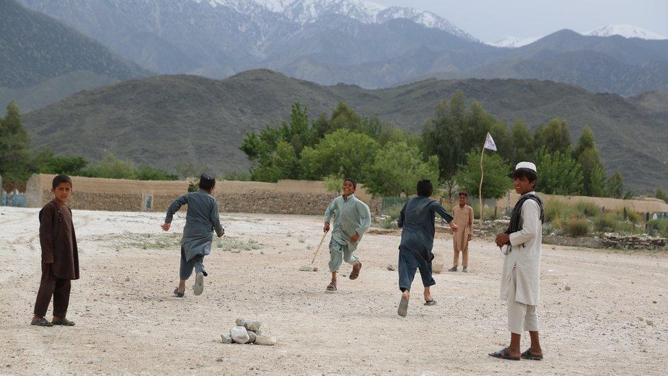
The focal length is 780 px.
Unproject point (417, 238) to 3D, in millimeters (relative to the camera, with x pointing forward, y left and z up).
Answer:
(10375, -1111, -671)

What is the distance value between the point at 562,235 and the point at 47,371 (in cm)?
2627

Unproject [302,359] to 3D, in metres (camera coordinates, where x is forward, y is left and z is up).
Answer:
(6.66, 0.27, -1.46)

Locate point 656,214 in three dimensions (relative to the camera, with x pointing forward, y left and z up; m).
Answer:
(35.72, -14.69, -1.22)

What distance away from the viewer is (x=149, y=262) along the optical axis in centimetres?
1603

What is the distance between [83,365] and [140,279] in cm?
714

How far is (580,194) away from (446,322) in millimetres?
59632

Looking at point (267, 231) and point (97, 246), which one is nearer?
point (97, 246)

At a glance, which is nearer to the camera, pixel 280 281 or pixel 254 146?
pixel 280 281

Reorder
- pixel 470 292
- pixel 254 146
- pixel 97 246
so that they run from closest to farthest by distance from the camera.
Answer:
pixel 470 292 < pixel 97 246 < pixel 254 146

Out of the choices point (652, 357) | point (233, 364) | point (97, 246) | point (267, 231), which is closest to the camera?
point (233, 364)

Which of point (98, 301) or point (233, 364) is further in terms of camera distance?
point (98, 301)

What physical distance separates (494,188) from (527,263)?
138ft

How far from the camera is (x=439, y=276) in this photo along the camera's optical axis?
1569cm

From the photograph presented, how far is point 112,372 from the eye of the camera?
5785 mm

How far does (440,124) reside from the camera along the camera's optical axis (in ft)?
227

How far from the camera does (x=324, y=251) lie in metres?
21.4

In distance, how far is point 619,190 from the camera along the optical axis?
7781cm

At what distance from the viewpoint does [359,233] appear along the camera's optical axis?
12117 mm

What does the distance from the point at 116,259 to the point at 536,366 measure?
11275mm

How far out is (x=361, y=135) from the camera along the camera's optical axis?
190 feet

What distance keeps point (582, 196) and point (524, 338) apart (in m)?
45.2

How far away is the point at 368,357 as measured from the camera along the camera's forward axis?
270 inches
